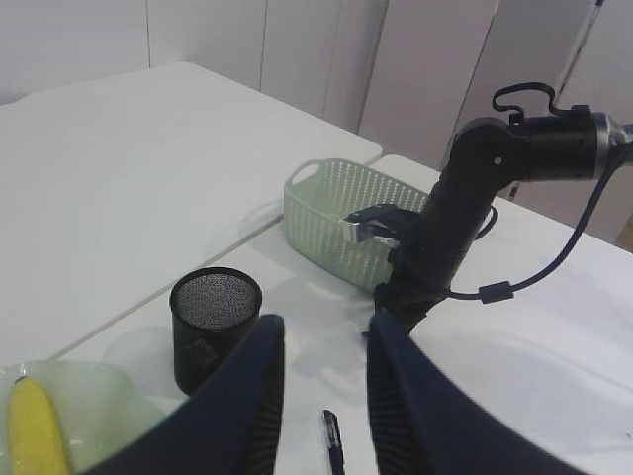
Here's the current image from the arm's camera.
How far away does point column 414, row 237 sit from the point where this was shot?
Options: 19.1 inches | 38.2 inches | 152.7 inches | 76.4 inches
Answer: 19.1 inches
how far point column 9, row 273 from point column 112, row 135
Options: 83.0 inches | 14.8 inches | 26.3 inches | 46.7 inches
Answer: 14.8 inches
Is the separation between point column 410, row 67 and the camera under 200 inches?
Options: Yes | No
Answer: Yes
From the camera, how far is point column 383, row 346?
Options: 1.9 inches | 3.9 inches | 0.4 inches | 0.9 inches
Answer: 3.9 inches
Can you tell how far point column 490, row 60 is from the camera?
Options: 103.0 inches | 71.4 inches
Answer: 71.4 inches
How far is point column 550, row 65 beyond point column 9, row 273 as seen from the camera?
Options: 44.1 inches | 70.8 inches
Answer: 44.1 inches
